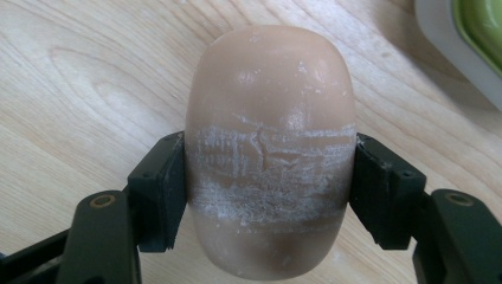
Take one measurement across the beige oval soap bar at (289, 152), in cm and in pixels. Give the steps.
Physical size ≈ 4.9 cm
Endpoints: (185, 152), (354, 152)
Apparent size = 354 - 185 = 169 px
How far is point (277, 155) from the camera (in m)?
0.07
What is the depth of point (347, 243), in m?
0.15
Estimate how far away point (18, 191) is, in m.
0.14
